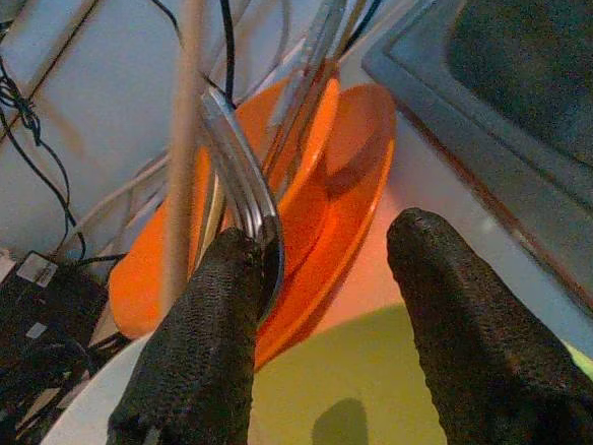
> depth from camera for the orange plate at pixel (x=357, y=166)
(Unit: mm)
The camera is 237 mm from the orange plate at pixel (x=357, y=166).
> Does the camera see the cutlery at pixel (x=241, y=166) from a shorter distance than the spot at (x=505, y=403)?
no
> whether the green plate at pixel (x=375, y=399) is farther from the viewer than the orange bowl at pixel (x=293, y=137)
no
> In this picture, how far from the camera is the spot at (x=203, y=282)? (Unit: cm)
It's about 7.5 cm away.
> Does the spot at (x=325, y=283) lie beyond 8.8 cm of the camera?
yes
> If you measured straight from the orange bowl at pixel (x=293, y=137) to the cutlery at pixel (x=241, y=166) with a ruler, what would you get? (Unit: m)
Roughly 0.127 m in a straight line.
